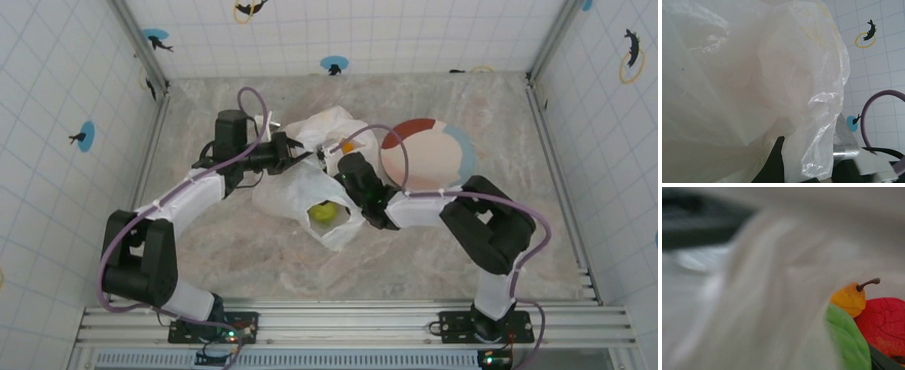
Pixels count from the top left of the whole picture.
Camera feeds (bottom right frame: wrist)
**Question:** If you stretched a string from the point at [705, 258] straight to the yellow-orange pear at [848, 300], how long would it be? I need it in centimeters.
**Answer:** About 15.2 cm apart.

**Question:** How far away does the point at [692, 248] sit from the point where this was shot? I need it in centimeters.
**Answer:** 16.0 cm.

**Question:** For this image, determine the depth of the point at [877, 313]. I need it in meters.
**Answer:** 0.133 m from the camera.

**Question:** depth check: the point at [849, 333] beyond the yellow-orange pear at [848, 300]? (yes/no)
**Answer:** no

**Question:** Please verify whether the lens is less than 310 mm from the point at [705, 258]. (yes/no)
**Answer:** yes

